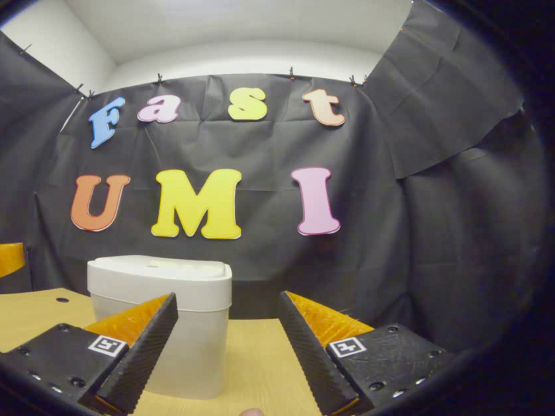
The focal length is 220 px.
Is the camera more than 90 centimetres away from the surface at <314, 179>? (yes/no)
Answer: No
Depth-wise, which is further back, the surface at <114, 333> or the surface at <181, 46>?
Answer: The surface at <181, 46> is the farther one.
Camera-to-surface at <303, 125> range?
Answer: Roughly 60.0 centimetres from the viewpoint.
